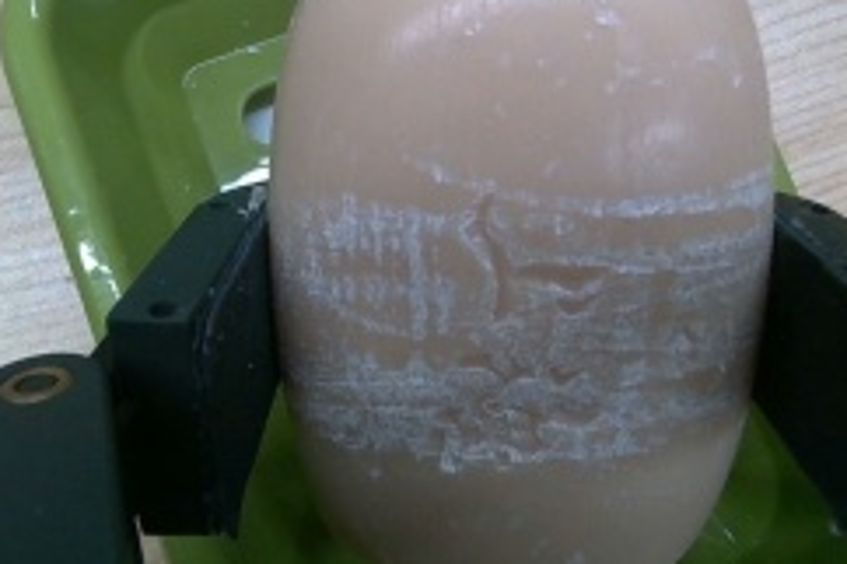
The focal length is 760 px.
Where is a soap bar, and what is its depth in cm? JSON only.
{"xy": [519, 148], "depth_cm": 6.4}
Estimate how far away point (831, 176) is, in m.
0.14
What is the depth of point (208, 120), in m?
0.12
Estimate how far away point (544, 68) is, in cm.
6.3
